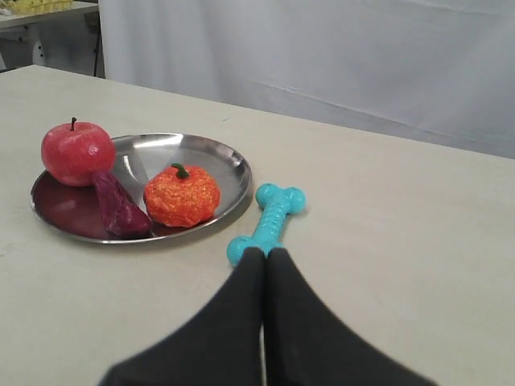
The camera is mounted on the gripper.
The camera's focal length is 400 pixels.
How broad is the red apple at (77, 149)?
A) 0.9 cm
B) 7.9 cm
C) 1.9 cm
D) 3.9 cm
B
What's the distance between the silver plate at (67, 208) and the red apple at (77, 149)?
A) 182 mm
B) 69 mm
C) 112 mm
B
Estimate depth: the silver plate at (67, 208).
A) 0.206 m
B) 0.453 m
B
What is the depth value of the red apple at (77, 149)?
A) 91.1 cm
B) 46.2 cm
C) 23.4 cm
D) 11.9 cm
B
